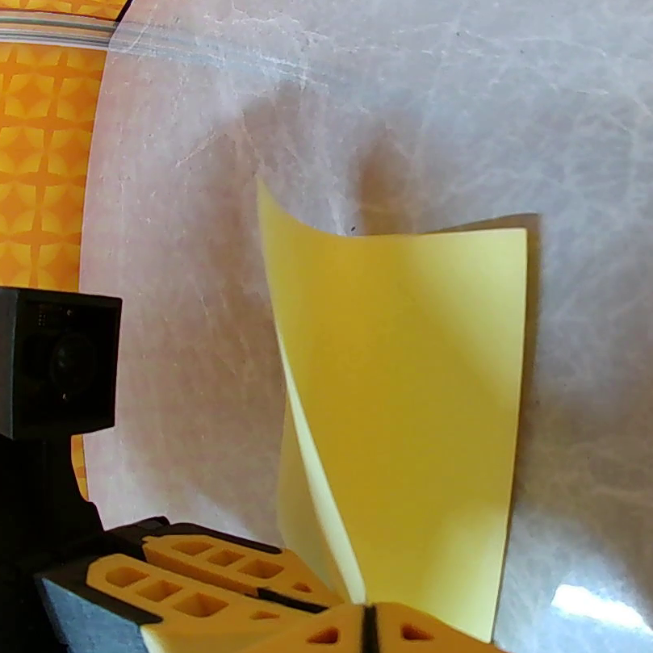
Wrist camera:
- pointing at the yellow paper at pixel column 399, row 332: required horizontal and vertical move
Round it. Spell it out.
- Zero inches to the right and one inch up
- Still short of the yellow paper at pixel column 399, row 332 after the jaws advance 5 inches straight ahead? (Y/N)
- N
